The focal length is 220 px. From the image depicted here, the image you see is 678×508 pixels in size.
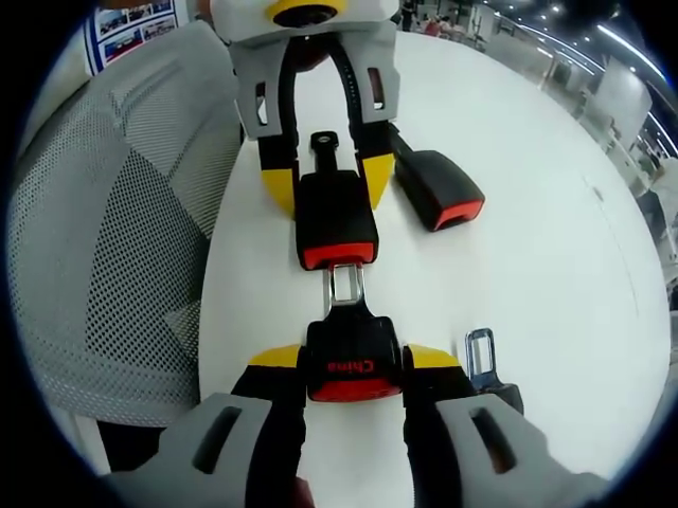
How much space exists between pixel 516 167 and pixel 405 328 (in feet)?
0.891

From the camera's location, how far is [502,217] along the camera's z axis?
0.605 ft

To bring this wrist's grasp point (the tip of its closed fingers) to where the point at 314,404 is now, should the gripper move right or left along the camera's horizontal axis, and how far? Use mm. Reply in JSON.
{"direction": "left", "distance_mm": 23}

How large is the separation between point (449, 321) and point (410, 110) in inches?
11.13

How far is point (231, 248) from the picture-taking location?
0.534ft

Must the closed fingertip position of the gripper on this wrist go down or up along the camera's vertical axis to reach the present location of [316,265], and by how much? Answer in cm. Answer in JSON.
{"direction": "up", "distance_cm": 5.5}

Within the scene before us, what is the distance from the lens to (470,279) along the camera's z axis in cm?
15.3

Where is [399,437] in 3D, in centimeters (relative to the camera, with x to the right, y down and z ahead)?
(3.3, 11.2, 10.1)

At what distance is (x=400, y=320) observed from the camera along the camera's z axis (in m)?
0.139

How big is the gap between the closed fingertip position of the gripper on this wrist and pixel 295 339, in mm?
37

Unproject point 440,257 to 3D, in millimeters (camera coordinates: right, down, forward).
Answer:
(72, 2, 161)

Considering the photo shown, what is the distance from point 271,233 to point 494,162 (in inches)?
10.73

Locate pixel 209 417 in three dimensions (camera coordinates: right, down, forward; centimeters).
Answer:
(-4.2, 5.0, 4.6)

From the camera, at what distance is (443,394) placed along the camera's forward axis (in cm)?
6.6

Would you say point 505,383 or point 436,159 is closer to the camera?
point 505,383

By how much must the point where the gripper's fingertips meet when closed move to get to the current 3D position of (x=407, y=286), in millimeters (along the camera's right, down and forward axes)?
(39, -40, 25)

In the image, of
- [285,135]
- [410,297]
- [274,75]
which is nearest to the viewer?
[274,75]

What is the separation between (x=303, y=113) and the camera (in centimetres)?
25.7

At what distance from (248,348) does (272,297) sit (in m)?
0.039

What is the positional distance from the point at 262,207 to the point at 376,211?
0.097 metres

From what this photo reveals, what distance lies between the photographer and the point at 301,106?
268 millimetres

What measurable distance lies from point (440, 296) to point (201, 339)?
172 millimetres

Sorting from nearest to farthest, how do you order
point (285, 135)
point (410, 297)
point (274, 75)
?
1. point (274, 75)
2. point (285, 135)
3. point (410, 297)

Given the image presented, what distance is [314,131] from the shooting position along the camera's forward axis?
232 mm

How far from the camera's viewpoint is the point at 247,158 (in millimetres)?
217

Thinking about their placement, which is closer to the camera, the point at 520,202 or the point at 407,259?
the point at 407,259

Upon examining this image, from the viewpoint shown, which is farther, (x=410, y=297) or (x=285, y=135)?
(x=410, y=297)
